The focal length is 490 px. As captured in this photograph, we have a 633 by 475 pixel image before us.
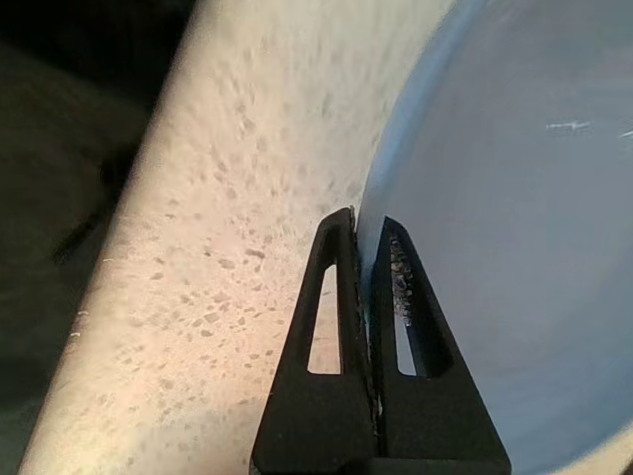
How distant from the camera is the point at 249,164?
6.22 inches

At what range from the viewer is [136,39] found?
0.141 meters

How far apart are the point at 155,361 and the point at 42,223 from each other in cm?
6.0

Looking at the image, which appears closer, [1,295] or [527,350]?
[1,295]

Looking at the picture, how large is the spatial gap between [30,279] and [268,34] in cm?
10.7

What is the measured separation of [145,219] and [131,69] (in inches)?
1.79

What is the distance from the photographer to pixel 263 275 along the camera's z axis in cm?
17.1

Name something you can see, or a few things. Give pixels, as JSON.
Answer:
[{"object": "plate", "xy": [575, 236]}]

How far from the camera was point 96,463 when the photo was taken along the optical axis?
178 millimetres

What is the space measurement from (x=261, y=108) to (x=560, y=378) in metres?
0.165

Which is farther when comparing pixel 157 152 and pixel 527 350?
pixel 527 350

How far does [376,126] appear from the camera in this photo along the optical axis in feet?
0.540

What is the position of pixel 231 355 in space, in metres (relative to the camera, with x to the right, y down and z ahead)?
(-0.031, 0.044, 0.178)

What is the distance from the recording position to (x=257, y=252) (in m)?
0.167

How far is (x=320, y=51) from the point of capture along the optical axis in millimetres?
153

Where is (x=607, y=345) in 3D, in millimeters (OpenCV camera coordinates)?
(127, 47, 211)

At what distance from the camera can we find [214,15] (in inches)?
5.68
